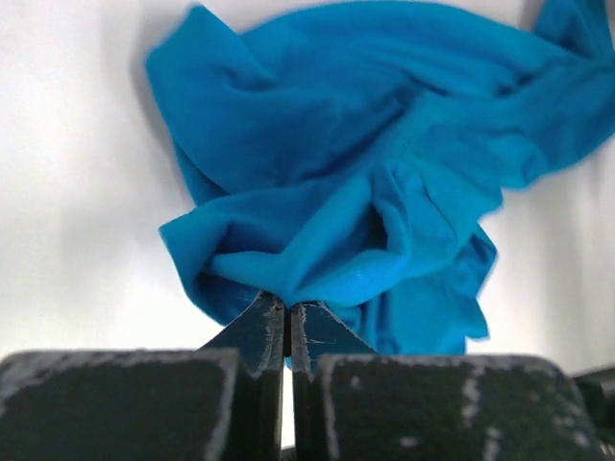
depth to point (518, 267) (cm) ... 35.6
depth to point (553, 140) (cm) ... 33.5
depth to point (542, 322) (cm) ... 36.8
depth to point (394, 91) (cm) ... 28.2
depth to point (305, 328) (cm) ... 9.3
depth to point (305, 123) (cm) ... 24.6
